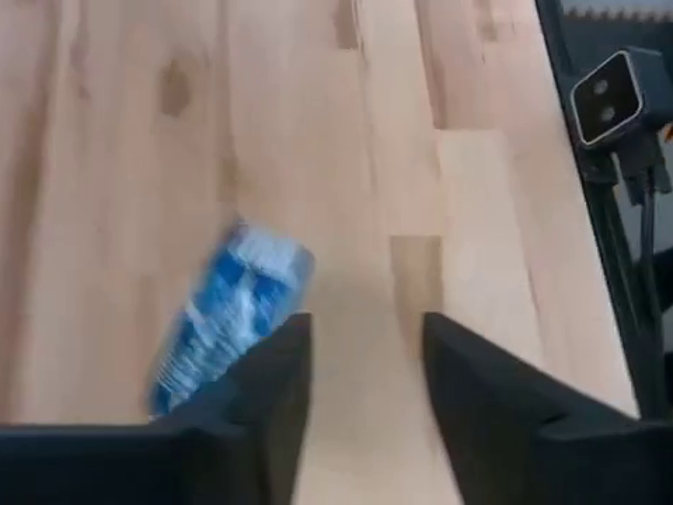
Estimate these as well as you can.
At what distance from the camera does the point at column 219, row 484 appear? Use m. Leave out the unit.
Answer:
0.043
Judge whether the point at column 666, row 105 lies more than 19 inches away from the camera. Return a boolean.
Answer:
false
